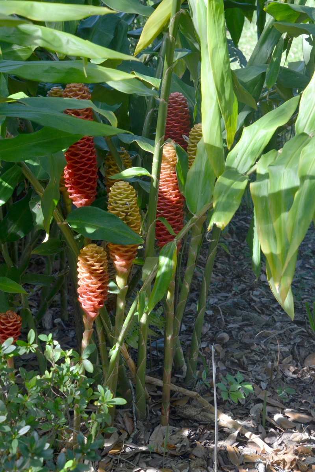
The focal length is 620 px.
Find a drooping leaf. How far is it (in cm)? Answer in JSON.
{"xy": [259, 137], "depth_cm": 101.5}
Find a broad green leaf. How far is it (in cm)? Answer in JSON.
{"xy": [67, 105], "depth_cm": 107.9}
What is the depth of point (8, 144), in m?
1.11
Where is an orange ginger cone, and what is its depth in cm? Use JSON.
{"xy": [80, 154], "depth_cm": 119.4}
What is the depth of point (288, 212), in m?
0.93
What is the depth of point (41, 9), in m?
0.82
